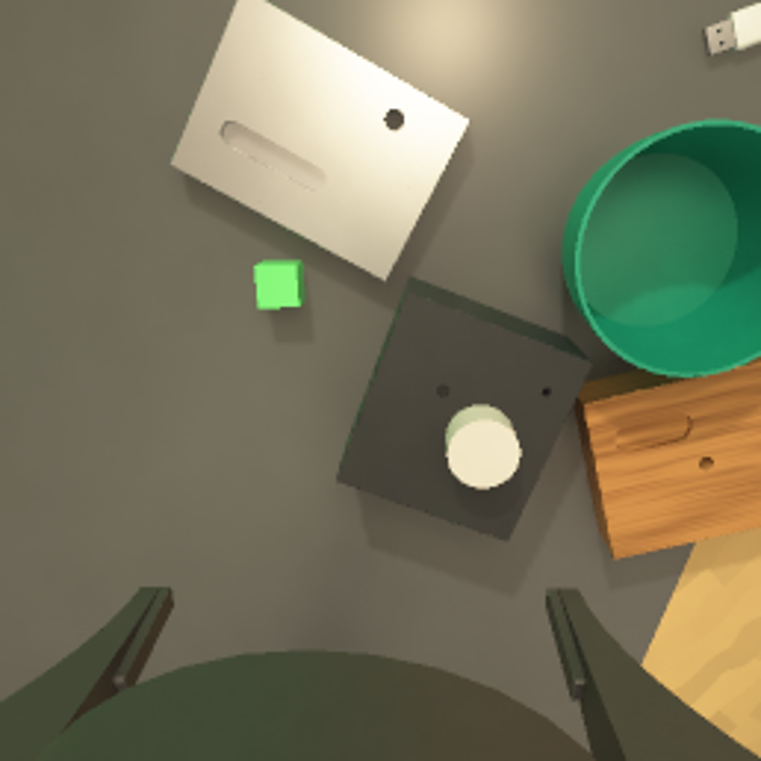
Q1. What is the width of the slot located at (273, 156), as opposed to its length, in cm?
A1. 1.1

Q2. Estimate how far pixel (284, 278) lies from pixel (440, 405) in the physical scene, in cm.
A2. 10.0

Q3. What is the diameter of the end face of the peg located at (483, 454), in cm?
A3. 3.2

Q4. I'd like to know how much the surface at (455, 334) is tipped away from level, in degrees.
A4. 0

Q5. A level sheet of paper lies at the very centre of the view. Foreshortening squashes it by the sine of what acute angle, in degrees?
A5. 74

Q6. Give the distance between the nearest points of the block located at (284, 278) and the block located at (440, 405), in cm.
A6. 4.6

